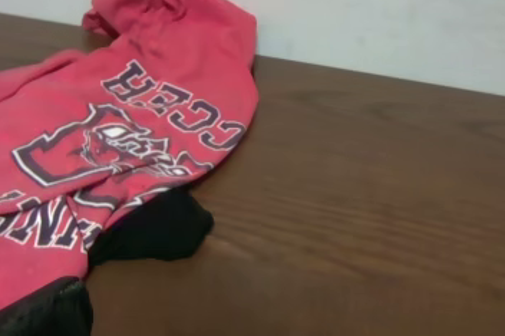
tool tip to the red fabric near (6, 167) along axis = 201 mm
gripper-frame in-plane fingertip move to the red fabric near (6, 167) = 207 mm to the left / 86 mm down
